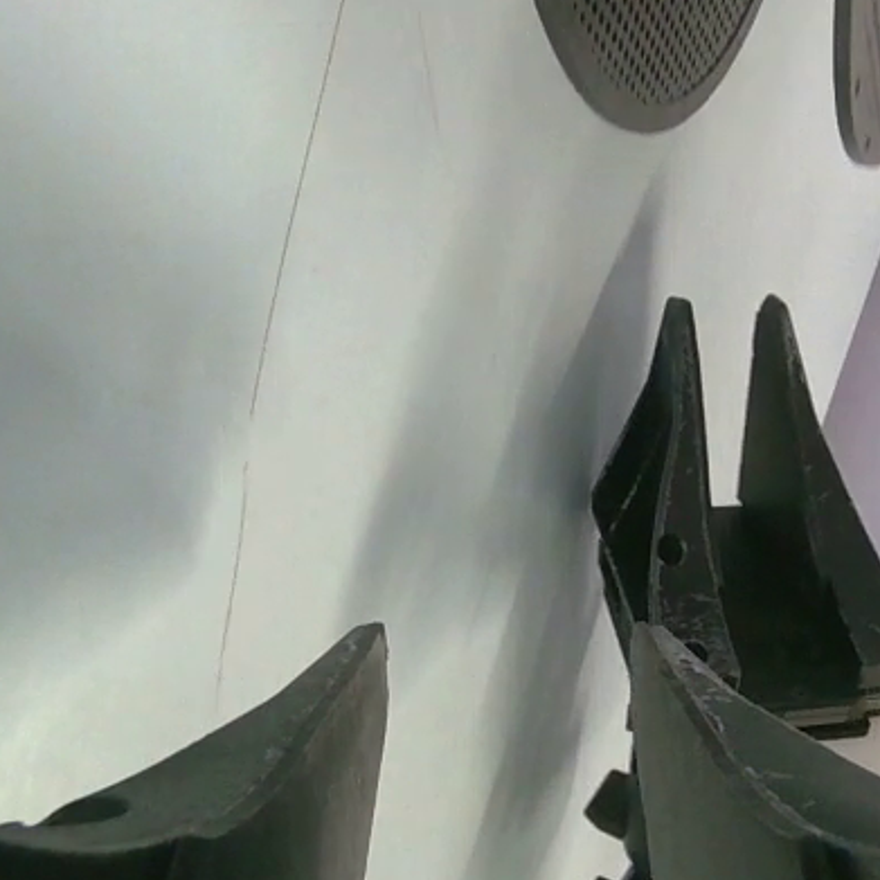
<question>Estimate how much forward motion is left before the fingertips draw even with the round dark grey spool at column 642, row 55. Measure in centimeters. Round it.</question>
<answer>approximately 16 cm</answer>
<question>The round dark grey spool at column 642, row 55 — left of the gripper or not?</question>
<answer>no</answer>
